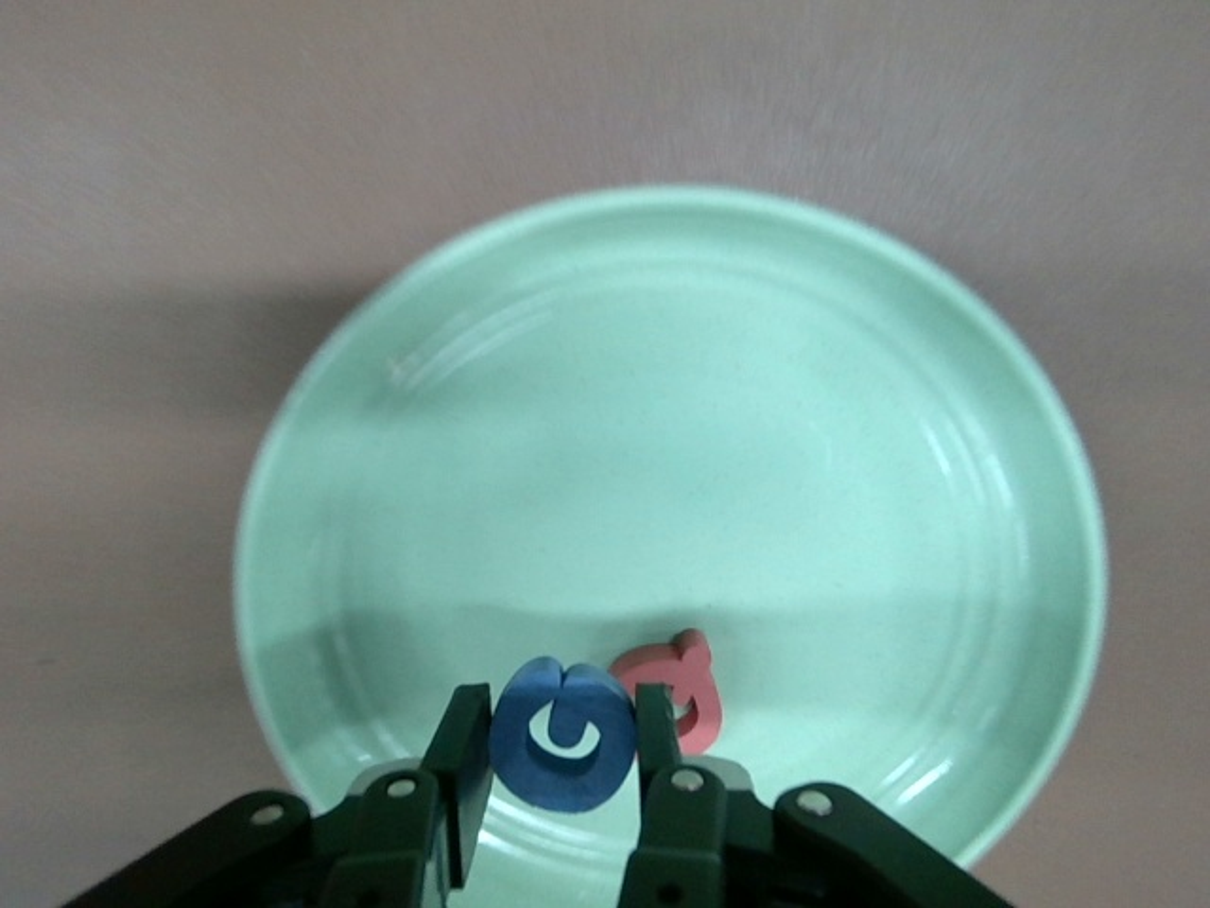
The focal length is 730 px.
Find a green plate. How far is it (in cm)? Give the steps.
Position in the image: (639, 415)
Opposite edges: (253, 477), (1102, 547)
Span in the image = √((1102 − 253)² + (547 − 477)²) = 852 px
True span ≈ 18.6 cm
Distance from the camera = focal length × true span ÷ span in the image = 730 × 18.6 ÷ 852 = 15.9 cm
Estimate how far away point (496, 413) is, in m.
0.175
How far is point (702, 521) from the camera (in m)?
0.181
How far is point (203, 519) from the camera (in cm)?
18.8
